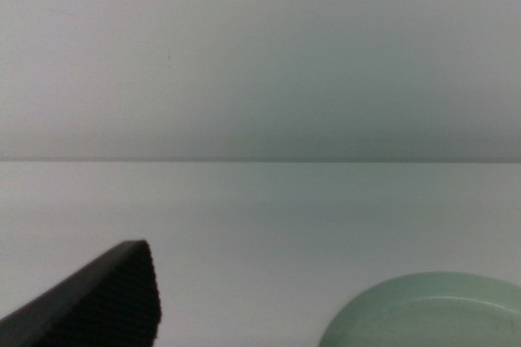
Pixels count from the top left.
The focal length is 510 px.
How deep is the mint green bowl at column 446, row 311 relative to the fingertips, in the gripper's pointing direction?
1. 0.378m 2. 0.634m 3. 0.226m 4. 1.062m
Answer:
3. 0.226m
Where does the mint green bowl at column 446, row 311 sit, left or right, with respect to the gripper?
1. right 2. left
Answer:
1. right
